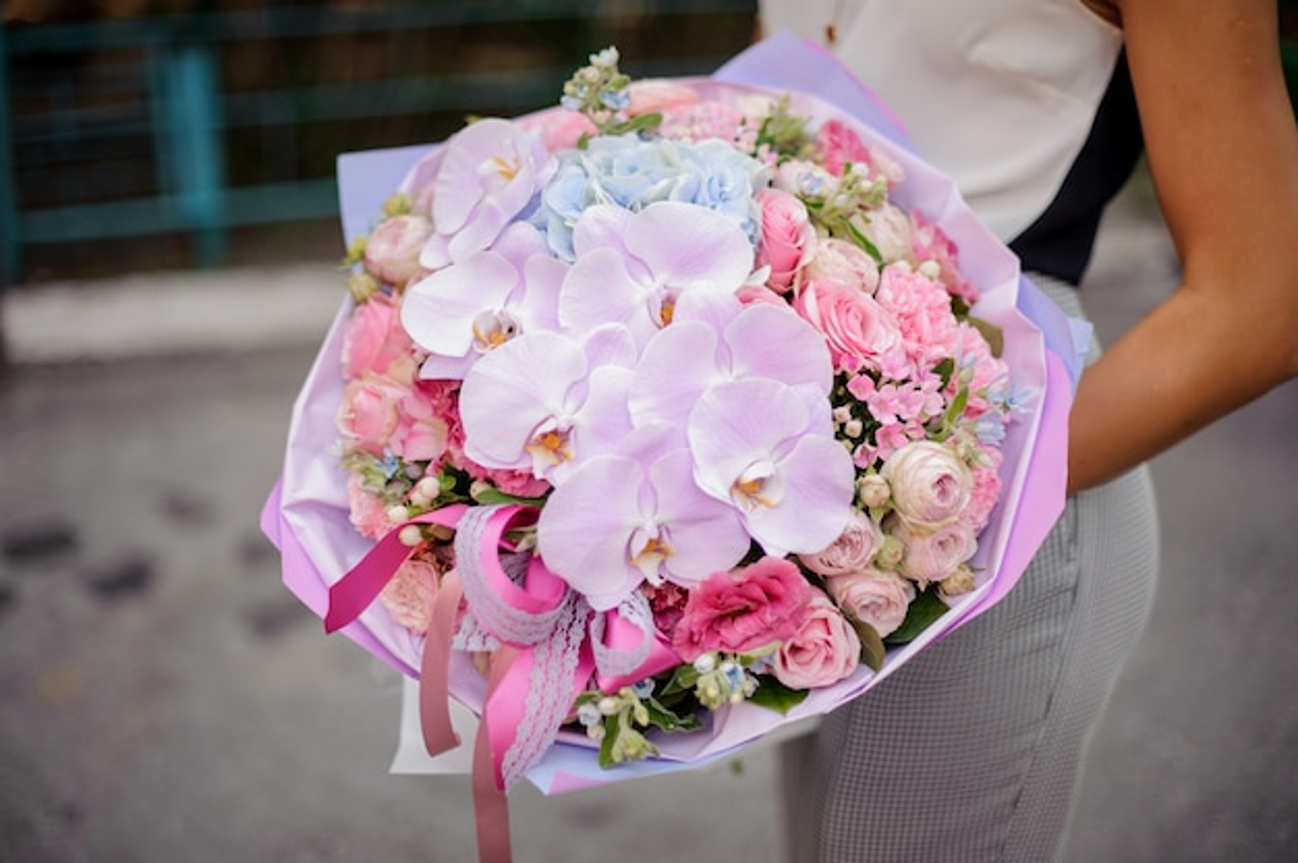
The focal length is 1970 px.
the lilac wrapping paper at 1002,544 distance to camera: 0.971 m
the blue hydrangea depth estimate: 0.981 m
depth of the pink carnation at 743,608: 0.933 m
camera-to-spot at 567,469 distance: 0.928 m
